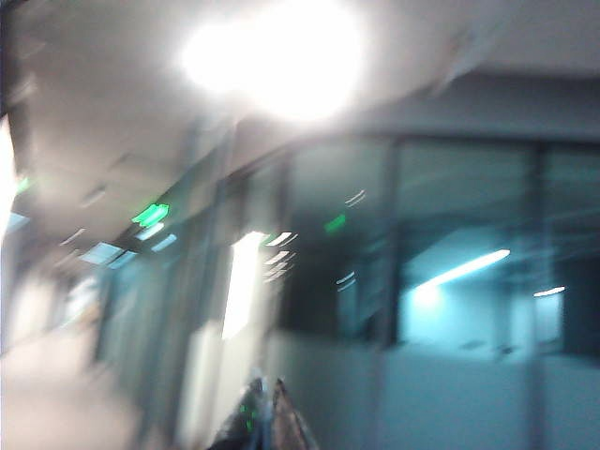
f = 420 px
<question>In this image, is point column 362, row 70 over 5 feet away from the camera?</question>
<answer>yep</answer>
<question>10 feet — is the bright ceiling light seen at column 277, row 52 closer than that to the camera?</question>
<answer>yep</answer>
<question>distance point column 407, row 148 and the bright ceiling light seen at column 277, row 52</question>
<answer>4.9 feet</answer>
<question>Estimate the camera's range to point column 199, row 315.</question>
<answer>12.3 feet</answer>
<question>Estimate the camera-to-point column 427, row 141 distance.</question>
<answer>11.6 feet</answer>
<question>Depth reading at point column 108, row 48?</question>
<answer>8.3 feet</answer>
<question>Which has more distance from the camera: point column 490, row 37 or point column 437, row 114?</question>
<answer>point column 437, row 114</answer>
